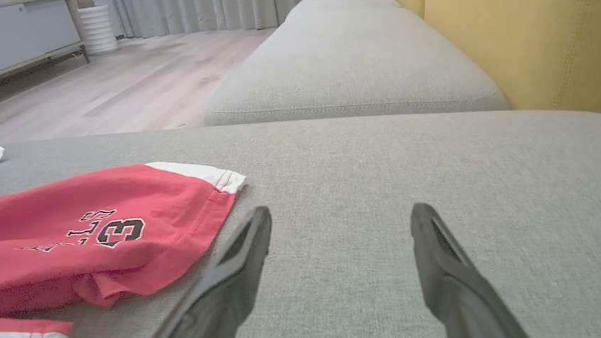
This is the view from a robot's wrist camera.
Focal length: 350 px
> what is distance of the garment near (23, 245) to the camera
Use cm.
About 20.0 cm
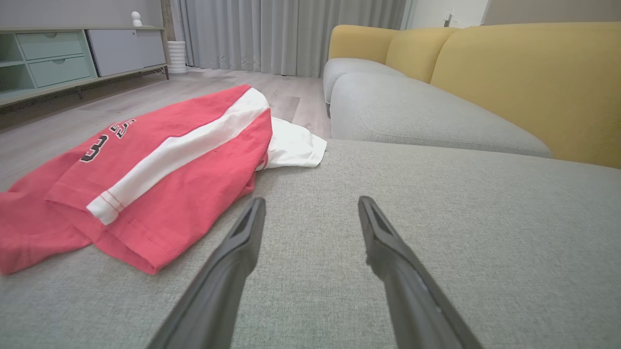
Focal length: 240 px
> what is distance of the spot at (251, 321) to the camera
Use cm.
About 15.0 cm
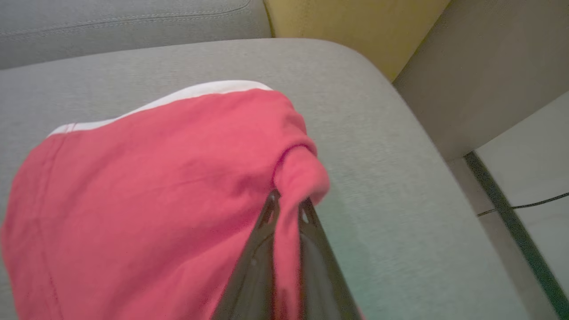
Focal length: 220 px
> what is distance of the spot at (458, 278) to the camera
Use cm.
About 16.0 cm
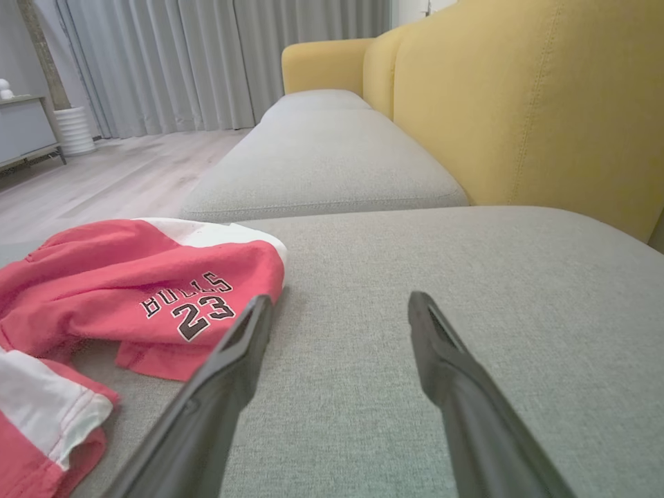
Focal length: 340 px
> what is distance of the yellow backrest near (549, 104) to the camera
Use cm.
About 50.6 cm
